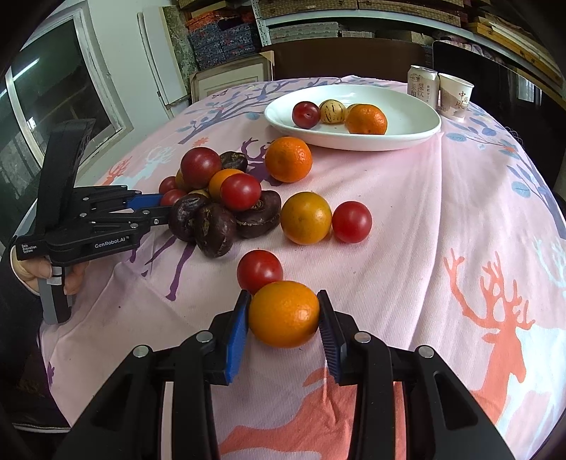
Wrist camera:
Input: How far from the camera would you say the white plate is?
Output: The white plate sits about 24.9 cm away.
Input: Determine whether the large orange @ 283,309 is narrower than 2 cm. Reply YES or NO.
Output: NO.
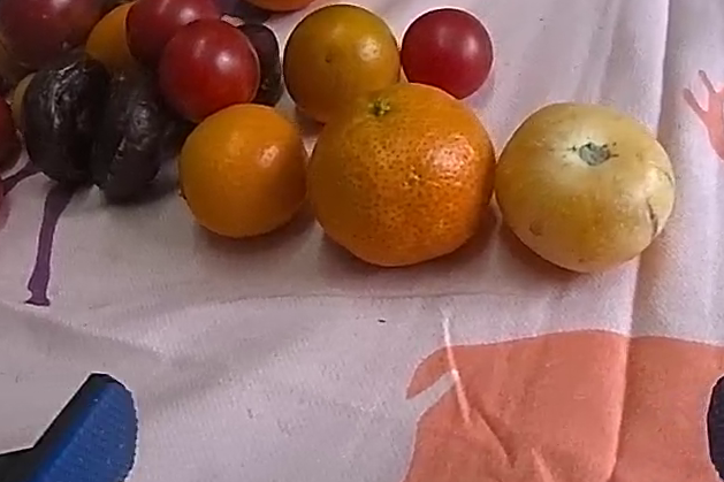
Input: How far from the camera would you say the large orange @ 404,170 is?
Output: The large orange @ 404,170 sits about 16.3 cm away.
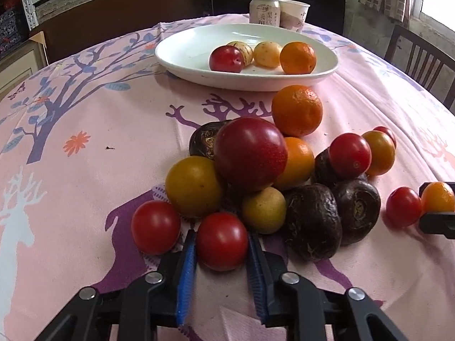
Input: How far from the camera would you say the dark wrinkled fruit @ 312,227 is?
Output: The dark wrinkled fruit @ 312,227 sits about 10.1 cm away.
